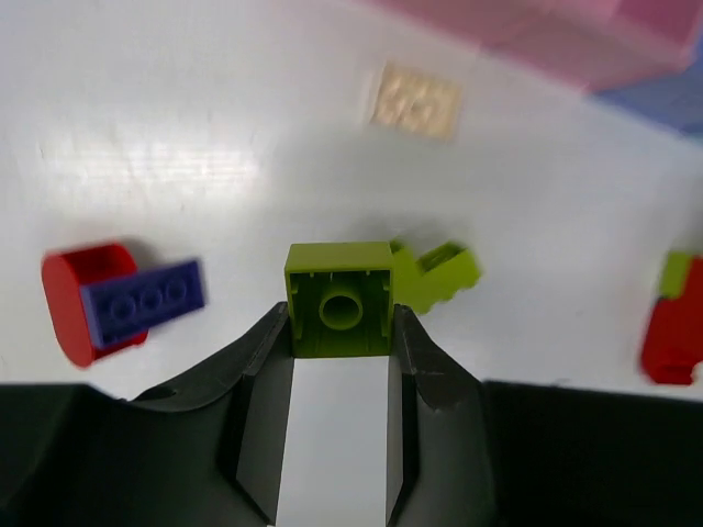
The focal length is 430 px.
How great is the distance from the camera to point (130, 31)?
0.23 m

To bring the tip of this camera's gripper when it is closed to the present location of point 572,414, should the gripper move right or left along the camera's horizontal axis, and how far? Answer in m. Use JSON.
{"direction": "right", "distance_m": 0.023}

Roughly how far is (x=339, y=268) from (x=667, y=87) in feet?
0.73

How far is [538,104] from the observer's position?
0.873ft

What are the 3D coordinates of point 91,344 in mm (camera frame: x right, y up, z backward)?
(-129, -38, -212)

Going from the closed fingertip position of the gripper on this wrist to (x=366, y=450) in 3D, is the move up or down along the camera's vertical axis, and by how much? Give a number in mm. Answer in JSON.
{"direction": "down", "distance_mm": 112}

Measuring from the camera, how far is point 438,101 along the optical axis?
0.777ft

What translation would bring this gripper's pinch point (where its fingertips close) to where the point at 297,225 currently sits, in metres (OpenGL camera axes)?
(-0.027, 0.042, -0.112)

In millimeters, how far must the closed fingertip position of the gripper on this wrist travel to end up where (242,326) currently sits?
137

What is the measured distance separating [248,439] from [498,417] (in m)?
0.07

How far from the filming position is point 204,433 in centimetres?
6.6

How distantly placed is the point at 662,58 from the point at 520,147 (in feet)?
0.27

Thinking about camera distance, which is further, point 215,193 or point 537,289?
point 537,289

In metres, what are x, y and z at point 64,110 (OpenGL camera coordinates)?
(-0.155, 0.085, -0.230)

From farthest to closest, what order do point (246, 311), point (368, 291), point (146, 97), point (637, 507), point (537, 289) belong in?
point (537, 289)
point (246, 311)
point (146, 97)
point (368, 291)
point (637, 507)

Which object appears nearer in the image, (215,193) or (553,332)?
(215,193)

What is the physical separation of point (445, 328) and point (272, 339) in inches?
7.77

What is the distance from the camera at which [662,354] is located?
11.77 inches

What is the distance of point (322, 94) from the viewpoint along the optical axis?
24.7 cm

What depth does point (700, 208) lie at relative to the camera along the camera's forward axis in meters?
0.30

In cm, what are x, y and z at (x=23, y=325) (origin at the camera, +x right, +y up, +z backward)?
(-19.3, -3.4, -25.1)

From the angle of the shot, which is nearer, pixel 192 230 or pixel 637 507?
pixel 637 507

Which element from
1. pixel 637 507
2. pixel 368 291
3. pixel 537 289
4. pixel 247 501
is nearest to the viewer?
pixel 637 507

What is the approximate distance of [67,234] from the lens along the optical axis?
24.4 centimetres

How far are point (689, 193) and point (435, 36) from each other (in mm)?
207

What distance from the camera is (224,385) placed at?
80 millimetres

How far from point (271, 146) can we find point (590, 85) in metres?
0.20
